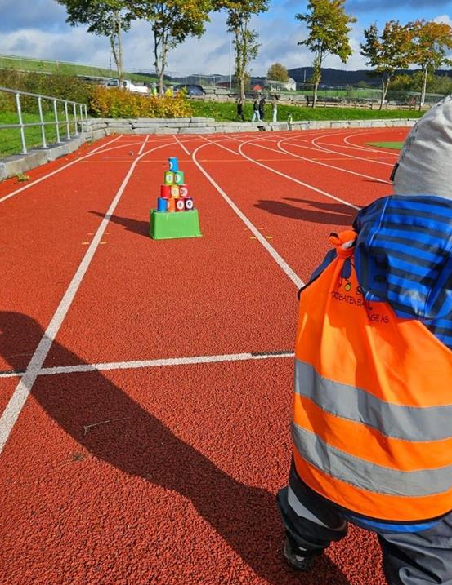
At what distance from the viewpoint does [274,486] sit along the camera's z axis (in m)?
2.40

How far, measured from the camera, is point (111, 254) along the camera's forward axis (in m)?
6.01

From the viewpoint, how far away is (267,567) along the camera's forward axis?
6.57 feet

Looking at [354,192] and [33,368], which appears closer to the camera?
[33,368]

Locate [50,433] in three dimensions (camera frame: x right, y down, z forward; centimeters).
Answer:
(-96, 77, 282)

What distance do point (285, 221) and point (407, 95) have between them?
54.7 m

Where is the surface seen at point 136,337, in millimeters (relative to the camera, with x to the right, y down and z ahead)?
(-692, 346, 3936)

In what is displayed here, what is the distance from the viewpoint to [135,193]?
10197mm

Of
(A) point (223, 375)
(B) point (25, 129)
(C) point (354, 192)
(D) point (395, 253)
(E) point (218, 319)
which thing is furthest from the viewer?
(B) point (25, 129)

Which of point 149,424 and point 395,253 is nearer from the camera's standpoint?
point 395,253

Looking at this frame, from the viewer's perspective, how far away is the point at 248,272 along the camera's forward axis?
5.30 meters

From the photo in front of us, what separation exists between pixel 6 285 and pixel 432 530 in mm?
4628

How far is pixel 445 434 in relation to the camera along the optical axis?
4.24 feet

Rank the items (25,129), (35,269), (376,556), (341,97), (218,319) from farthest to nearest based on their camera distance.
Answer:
(341,97), (25,129), (35,269), (218,319), (376,556)

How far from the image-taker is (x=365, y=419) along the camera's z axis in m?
1.35

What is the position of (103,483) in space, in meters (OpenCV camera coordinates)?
(-0.58, 0.91, 2.45)

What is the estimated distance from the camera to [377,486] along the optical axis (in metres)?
1.39

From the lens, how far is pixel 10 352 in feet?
12.4

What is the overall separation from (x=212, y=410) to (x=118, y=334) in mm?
1318

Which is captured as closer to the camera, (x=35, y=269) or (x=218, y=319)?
(x=218, y=319)

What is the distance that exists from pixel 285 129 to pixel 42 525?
32934mm

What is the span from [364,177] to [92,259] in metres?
8.55

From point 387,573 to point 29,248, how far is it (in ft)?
19.0
